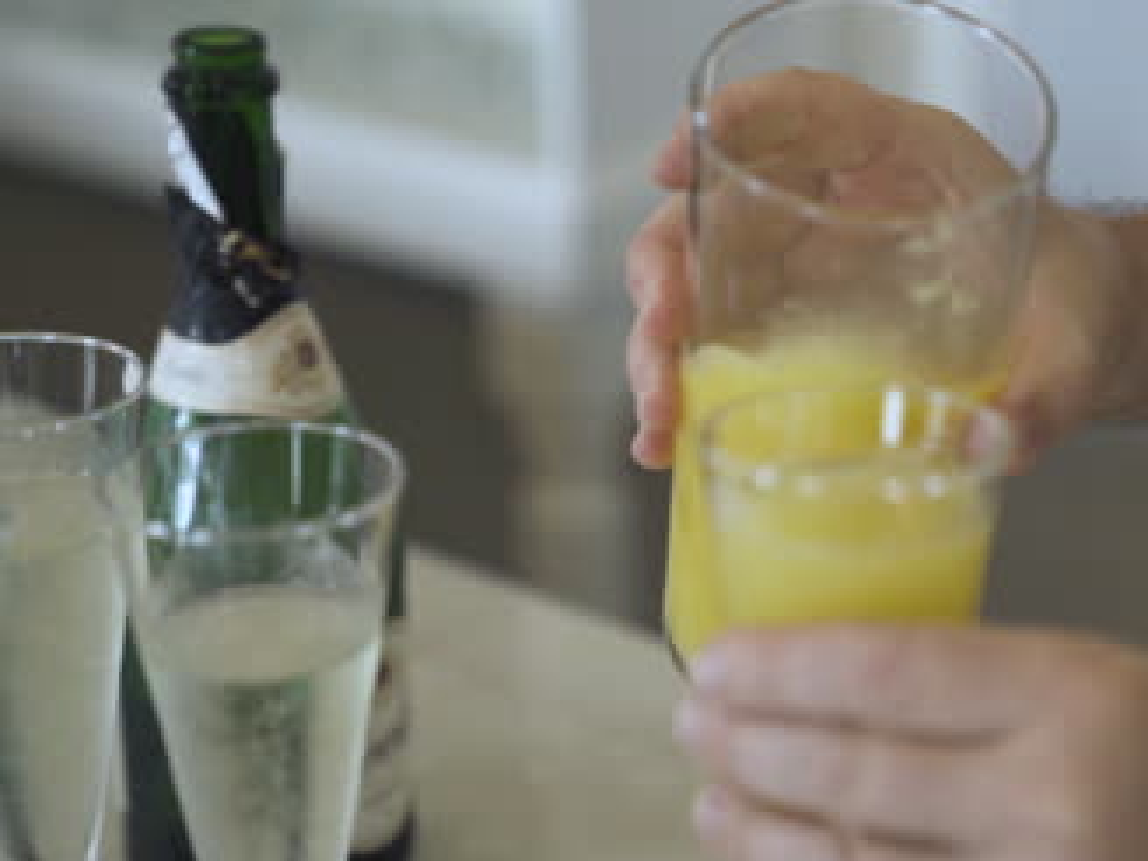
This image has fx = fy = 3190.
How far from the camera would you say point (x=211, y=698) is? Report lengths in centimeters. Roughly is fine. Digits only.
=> 68
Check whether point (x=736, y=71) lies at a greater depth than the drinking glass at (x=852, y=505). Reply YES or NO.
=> YES.
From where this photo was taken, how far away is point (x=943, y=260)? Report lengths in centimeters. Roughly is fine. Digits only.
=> 71
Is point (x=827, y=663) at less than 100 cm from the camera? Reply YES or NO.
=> YES.
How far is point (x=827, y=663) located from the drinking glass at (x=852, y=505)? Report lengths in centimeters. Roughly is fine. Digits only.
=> 4
